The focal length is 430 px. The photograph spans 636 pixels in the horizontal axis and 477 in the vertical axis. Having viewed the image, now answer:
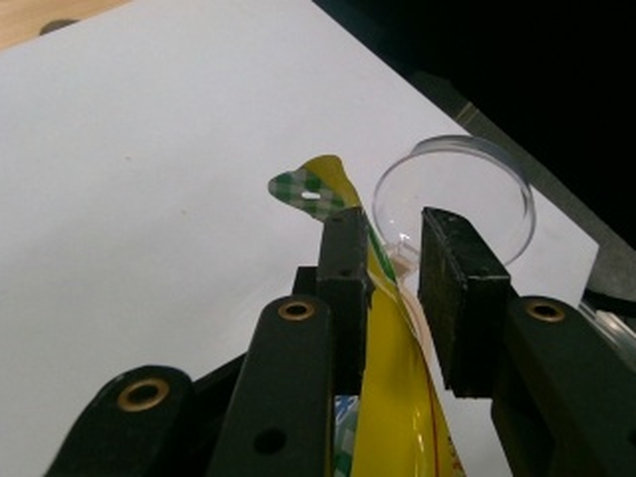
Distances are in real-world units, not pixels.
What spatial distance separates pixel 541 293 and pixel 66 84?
441 millimetres

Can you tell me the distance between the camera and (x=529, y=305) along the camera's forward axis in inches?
2.82

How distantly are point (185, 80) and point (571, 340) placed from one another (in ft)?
1.25

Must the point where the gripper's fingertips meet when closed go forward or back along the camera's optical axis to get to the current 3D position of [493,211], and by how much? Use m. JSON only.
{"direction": "forward", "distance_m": 0.088}

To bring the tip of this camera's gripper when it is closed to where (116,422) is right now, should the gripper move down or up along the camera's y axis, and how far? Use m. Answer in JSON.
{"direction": "down", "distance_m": 0.017}

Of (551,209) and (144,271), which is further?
(551,209)

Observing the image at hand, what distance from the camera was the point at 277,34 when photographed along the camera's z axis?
436 millimetres

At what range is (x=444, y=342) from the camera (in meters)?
0.09

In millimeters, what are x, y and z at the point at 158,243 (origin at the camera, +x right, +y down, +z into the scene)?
(-111, 3, 307)

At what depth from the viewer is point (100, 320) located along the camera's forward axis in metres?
0.28

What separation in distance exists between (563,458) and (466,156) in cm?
15.4

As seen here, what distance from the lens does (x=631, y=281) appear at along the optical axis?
1353 mm

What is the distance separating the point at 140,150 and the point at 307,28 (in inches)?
9.11

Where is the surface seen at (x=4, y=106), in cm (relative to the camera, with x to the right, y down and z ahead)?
(-22.1, -9.4, 31.8)

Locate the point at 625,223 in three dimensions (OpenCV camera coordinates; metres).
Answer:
(0.807, -0.039, 1.070)

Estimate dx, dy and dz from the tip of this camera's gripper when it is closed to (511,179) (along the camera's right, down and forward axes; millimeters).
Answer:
(66, -32, 71)

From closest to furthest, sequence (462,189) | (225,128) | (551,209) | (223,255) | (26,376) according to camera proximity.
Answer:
1. (462,189)
2. (26,376)
3. (223,255)
4. (225,128)
5. (551,209)

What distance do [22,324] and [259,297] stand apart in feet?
0.46

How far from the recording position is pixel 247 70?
0.40m

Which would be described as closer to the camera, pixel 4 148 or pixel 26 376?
pixel 26 376

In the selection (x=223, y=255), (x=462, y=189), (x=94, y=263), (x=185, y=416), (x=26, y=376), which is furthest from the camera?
(x=223, y=255)

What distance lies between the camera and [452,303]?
8.0 centimetres

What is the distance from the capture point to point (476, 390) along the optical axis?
0.08m

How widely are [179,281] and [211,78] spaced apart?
7.51 inches

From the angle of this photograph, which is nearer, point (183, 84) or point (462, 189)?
point (462, 189)

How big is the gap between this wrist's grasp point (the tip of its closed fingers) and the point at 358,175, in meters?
0.28

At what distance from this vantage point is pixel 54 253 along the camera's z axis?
28.4cm
